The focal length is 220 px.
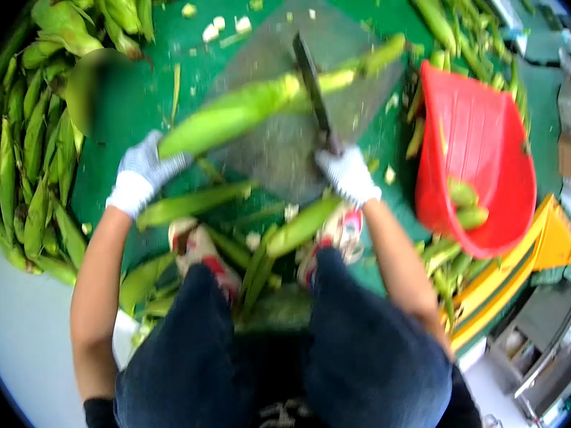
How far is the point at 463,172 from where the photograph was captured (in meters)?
0.481

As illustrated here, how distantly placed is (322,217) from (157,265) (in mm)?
379

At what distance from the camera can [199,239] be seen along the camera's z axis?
0.441 meters

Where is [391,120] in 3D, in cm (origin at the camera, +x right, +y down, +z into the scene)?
(24.7, -22.3, 44.4)

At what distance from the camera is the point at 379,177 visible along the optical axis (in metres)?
0.489

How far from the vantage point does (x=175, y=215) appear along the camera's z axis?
42.6cm

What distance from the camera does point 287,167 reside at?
43.3 centimetres

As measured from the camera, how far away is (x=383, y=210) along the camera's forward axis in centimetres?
31.1

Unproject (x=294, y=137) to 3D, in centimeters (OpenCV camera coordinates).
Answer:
(1.6, -15.0, 41.4)

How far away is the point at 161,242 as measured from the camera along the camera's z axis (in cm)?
47.0

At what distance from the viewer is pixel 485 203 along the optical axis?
53.5cm

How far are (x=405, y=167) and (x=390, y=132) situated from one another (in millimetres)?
102

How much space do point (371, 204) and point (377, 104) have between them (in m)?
0.254

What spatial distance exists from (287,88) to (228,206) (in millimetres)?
265

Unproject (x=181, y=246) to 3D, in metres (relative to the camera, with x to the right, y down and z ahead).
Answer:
(-0.219, 0.068, 0.425)

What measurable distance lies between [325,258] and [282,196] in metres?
0.168

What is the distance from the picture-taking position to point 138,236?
45.2cm
